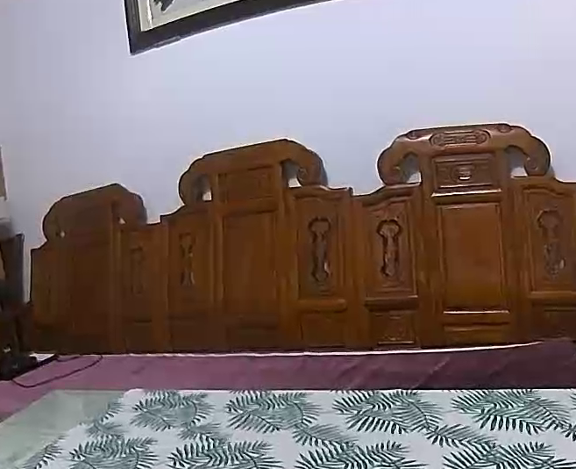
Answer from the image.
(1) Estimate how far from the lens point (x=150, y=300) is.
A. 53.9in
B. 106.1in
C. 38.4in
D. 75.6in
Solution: D.
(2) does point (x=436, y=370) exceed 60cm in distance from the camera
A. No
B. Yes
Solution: B.
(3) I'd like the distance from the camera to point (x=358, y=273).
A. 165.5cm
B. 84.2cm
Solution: A.
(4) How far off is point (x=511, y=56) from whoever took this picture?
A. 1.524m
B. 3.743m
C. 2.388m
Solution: A.
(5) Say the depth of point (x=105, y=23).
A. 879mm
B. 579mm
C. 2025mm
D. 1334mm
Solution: C.
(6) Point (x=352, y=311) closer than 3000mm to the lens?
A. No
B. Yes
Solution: B.
